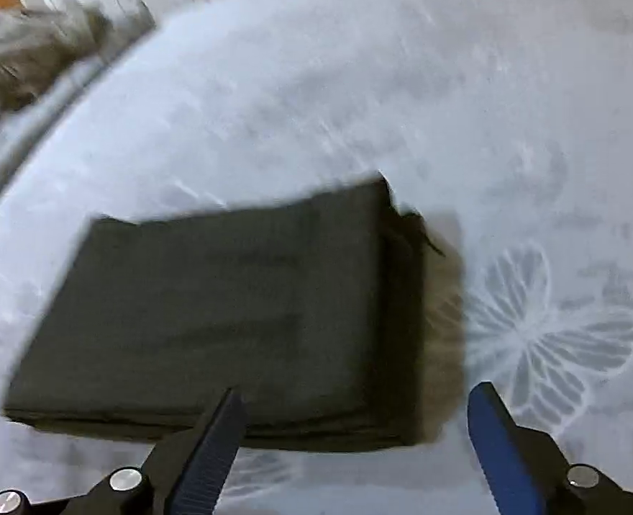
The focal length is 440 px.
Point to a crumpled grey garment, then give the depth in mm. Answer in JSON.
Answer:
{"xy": [16, 57], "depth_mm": 945}

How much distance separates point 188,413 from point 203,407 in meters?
0.011

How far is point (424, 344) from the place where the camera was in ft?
0.798

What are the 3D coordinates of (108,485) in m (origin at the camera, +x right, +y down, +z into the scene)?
(-0.043, 0.045, 0.073)

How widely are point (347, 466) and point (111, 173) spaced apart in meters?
0.510

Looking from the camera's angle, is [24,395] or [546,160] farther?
[546,160]

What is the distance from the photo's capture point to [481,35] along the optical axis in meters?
0.511

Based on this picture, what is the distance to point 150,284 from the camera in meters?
0.317

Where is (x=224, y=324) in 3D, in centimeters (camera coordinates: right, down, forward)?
(-5.6, 4.0, 25.9)

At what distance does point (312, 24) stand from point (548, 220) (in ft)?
2.049

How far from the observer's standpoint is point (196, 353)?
0.249 metres

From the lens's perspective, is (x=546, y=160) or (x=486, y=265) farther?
(x=546, y=160)

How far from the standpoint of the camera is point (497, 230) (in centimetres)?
28.2

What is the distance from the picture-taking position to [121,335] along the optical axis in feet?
0.940

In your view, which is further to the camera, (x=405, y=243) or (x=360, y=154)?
(x=360, y=154)

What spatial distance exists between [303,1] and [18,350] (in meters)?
0.881

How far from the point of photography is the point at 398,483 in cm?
19.4

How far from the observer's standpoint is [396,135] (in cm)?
39.4
